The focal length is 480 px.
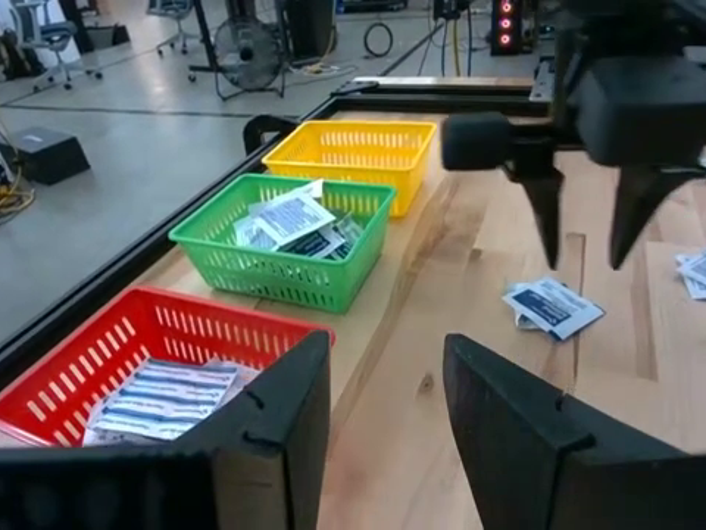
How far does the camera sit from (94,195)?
2.641m

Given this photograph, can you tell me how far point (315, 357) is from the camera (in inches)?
3.56

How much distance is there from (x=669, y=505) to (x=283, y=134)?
630mm

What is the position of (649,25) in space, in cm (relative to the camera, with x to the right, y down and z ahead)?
(14.8, -12.0, 23.9)

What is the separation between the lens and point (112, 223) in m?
2.345

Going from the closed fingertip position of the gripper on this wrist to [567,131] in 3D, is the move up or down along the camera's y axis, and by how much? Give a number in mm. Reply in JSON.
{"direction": "up", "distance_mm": 96}

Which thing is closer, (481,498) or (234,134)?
(481,498)

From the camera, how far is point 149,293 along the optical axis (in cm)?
30.6

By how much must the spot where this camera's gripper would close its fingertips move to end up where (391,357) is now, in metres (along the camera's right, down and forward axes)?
(0.017, 0.041, 0.206)

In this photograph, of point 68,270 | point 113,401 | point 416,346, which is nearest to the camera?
point 113,401

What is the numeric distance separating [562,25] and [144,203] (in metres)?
2.532

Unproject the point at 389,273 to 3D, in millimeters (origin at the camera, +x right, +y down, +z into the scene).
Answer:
(29, 7, 390)

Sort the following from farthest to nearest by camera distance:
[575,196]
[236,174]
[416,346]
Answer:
[236,174] → [575,196] → [416,346]

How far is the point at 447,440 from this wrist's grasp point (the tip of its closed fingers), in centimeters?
17.6

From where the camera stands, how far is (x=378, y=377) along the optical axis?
302 mm

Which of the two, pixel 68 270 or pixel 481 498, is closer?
pixel 481 498

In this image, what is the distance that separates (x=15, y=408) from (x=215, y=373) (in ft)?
0.340

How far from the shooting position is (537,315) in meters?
0.325

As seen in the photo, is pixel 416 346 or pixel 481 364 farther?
pixel 416 346

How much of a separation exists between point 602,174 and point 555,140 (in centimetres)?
25.7

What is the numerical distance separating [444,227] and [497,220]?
0.049 m

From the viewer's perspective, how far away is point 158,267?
0.433 m

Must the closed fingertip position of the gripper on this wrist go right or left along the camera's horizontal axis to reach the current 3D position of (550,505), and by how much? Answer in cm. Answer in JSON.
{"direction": "right", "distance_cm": 1.7}

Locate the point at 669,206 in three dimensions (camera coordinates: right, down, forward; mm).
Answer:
(283, -52, 426)

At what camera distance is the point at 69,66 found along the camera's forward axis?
4840mm

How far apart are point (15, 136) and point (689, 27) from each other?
146.26 inches

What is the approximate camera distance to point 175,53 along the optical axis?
5.308 meters
